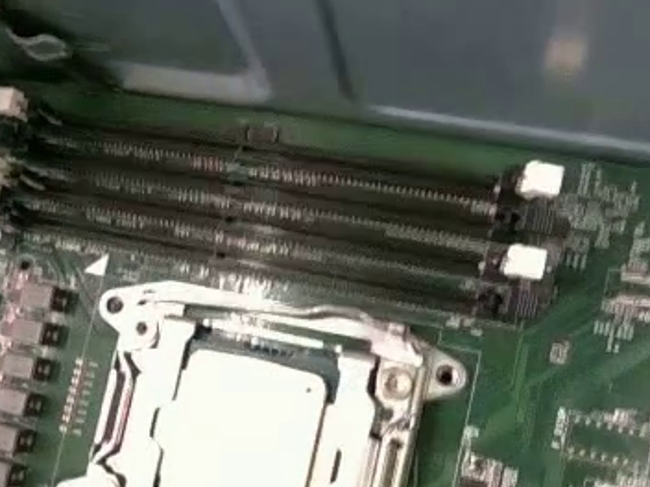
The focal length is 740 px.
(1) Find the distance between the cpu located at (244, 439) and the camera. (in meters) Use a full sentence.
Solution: From the lens, the cpu located at (244, 439) is about 0.183 meters away.
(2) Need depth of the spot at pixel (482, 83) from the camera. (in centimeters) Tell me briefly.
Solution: The spot at pixel (482, 83) sits 17.4 centimeters from the camera.
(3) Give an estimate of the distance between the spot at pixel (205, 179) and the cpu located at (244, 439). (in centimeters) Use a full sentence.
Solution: The actual distance between the spot at pixel (205, 179) and the cpu located at (244, 439) is close to 7.4 centimeters.
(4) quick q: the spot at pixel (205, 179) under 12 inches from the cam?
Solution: yes
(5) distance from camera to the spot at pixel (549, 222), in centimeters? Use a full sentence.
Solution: From the lens, the spot at pixel (549, 222) is about 17.6 centimeters away.
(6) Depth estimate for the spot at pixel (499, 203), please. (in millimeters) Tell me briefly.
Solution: The spot at pixel (499, 203) sits 190 millimeters from the camera.
